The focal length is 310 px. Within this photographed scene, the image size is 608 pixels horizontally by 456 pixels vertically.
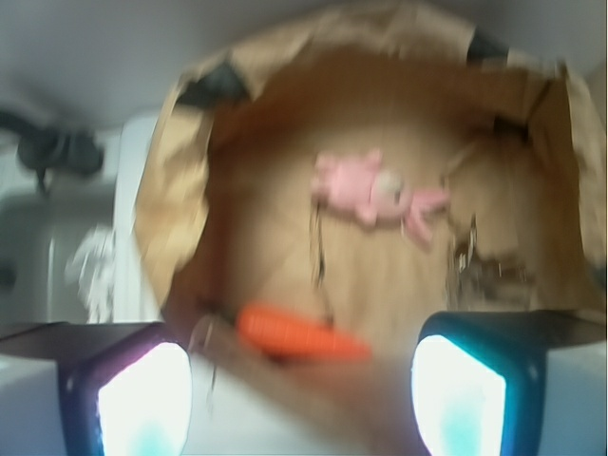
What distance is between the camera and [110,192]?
0.29 metres

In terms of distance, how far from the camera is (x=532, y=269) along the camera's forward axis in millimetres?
220

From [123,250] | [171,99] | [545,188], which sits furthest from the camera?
[123,250]

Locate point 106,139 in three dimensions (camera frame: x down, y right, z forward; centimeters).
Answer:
(-9.0, -17.6, 29.4)

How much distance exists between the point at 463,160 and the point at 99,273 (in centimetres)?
32.6

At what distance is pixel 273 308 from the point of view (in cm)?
23.9

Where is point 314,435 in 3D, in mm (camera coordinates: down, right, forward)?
(150, 19, 225)

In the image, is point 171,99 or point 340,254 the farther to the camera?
point 340,254

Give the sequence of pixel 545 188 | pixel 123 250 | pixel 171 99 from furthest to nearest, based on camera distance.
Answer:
pixel 123 250 > pixel 545 188 > pixel 171 99

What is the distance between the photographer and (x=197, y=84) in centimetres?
15.6

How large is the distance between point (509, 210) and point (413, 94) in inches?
4.52

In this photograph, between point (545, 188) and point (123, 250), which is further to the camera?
point (123, 250)

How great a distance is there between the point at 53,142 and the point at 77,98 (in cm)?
4.3

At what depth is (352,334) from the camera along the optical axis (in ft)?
0.76

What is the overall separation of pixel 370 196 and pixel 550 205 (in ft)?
0.43

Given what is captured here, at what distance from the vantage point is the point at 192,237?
0.467 feet

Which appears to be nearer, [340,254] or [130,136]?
[340,254]

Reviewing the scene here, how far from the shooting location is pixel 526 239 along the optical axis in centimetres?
22.5

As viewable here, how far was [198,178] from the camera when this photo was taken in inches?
5.99

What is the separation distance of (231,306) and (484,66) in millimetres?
230

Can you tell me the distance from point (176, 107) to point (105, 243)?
191mm

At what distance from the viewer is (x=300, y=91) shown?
22.2 cm

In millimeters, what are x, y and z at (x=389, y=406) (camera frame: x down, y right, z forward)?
(127, 73, 222)
